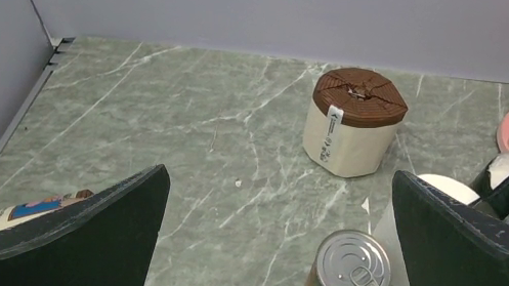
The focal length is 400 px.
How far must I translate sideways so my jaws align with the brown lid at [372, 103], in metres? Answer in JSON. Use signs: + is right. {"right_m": 0.102}
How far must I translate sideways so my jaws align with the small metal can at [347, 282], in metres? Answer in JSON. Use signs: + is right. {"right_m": 0.055}
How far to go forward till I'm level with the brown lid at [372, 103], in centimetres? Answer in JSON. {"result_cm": 27.4}
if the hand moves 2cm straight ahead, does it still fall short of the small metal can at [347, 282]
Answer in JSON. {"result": true}
